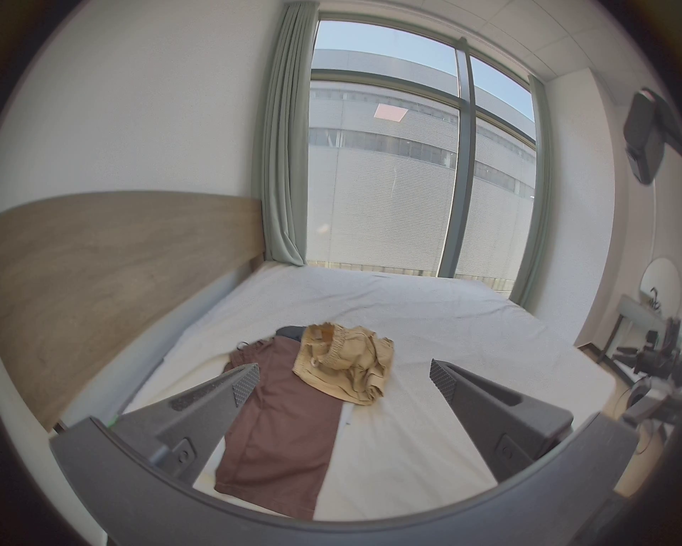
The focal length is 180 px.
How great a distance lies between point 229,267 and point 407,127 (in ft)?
5.610

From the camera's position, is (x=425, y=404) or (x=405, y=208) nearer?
(x=425, y=404)

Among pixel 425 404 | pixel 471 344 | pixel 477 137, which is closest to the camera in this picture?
pixel 425 404

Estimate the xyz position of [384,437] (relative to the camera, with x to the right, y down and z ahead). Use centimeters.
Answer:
(9.8, 36.4, 31.8)

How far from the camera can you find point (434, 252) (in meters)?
1.604

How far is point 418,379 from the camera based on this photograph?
482 millimetres

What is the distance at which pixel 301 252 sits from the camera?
54.96 inches

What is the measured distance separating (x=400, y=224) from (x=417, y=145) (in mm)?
718

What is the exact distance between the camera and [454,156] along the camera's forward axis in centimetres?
133.5

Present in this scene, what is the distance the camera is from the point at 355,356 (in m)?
0.422

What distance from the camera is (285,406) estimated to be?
1.089ft

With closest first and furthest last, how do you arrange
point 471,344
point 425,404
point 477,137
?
point 425,404 < point 471,344 < point 477,137

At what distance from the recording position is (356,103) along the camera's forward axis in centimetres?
117.0

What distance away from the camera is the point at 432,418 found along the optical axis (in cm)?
35.5

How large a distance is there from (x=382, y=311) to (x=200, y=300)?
83.7cm

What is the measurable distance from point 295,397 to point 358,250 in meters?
1.311

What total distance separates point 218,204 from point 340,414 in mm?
939

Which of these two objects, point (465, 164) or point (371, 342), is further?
point (465, 164)

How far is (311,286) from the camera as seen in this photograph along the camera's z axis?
1046 mm

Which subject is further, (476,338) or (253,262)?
(253,262)

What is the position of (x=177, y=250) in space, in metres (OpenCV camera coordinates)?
(-0.562, -0.080, 0.500)

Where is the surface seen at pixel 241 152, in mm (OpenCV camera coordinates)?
(-618, -749, 927)

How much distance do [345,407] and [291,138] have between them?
4.855 feet
